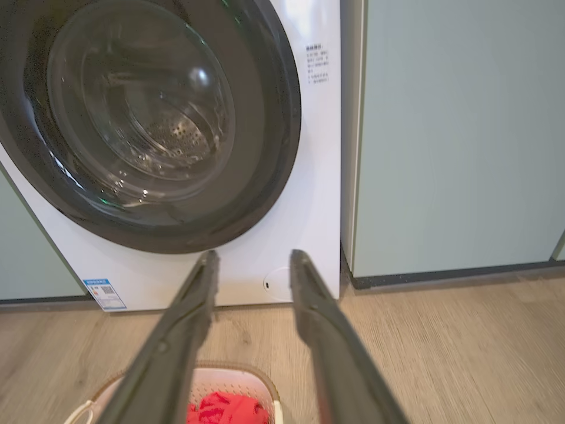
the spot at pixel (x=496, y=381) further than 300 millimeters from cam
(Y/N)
Y
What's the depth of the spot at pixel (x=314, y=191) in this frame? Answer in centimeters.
50.6 centimeters
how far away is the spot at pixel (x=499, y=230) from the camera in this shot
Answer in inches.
23.4 inches
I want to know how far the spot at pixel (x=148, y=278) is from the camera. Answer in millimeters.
619 millimeters
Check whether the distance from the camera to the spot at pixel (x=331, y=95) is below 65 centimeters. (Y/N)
Y
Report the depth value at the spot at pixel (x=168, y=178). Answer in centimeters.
50.2 centimeters
